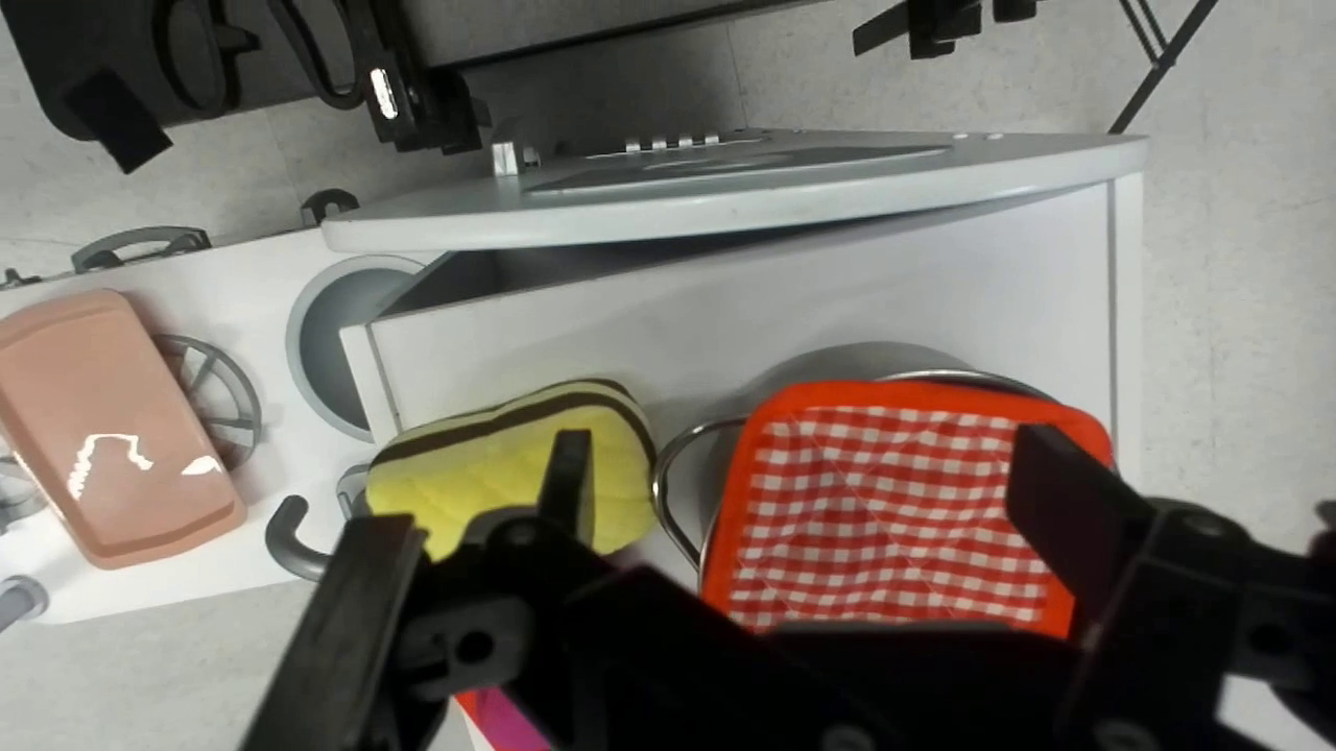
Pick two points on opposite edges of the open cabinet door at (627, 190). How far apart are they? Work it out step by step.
Actual size ~ 24.1 cm
Opposite edges: (328, 218), (1146, 144)
Size in pixels = sqrt((1146 - 328)**2 + (218 - 144)**2) = 821 px
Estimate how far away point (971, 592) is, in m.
0.22
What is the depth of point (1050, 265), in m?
0.24
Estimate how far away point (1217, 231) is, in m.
1.08
